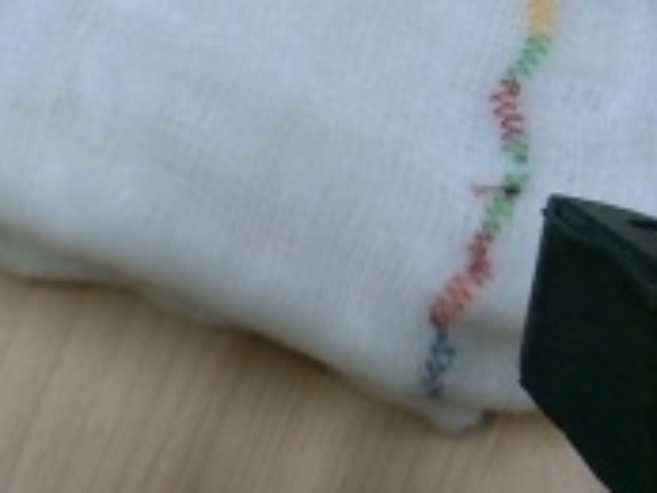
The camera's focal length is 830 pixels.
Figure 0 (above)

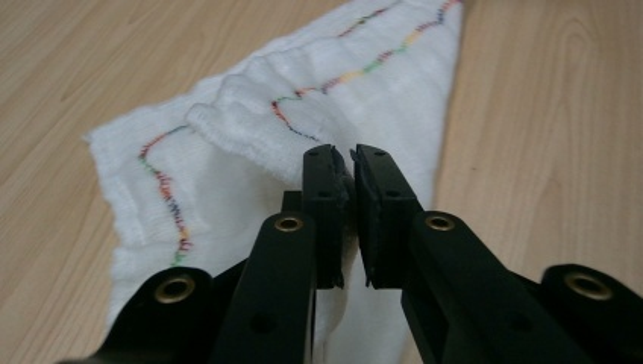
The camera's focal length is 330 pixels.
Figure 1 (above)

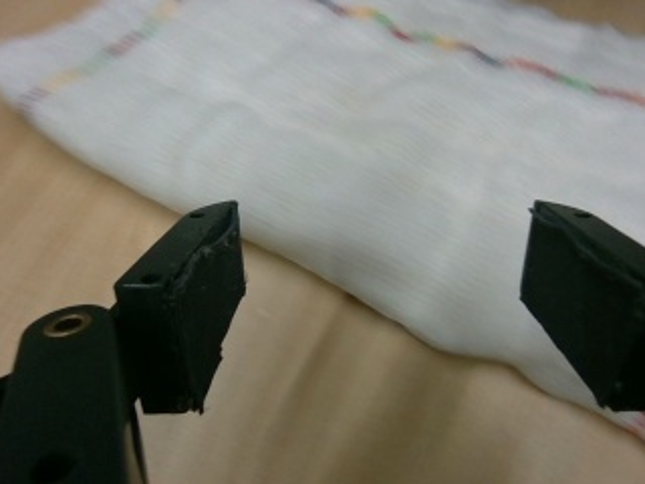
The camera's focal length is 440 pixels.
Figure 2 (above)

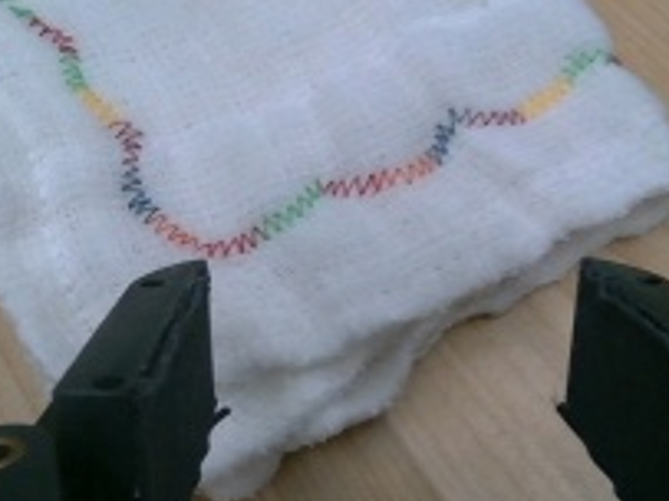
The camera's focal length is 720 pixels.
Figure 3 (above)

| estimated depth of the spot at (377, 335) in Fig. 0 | 136 millimeters |
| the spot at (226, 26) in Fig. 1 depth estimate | 235 millimeters |
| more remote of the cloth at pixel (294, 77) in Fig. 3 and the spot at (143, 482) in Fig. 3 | the cloth at pixel (294, 77) in Fig. 3 |
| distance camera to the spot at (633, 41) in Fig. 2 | 174 millimeters |
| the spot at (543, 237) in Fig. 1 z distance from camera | 154 millimeters |
